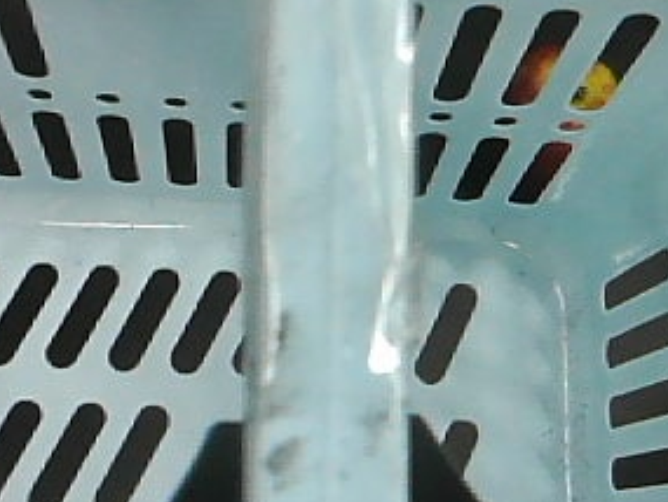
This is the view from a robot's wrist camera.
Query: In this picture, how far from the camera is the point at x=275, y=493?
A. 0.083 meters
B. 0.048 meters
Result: A
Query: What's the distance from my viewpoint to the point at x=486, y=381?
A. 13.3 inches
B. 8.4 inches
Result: A
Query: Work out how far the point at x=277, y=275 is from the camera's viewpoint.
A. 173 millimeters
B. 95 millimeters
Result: B
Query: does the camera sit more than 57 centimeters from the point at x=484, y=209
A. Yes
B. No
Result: B
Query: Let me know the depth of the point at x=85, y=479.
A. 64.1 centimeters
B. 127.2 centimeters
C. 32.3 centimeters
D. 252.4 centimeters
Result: C
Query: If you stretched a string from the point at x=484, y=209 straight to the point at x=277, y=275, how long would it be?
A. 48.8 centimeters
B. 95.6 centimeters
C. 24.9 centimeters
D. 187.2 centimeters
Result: C
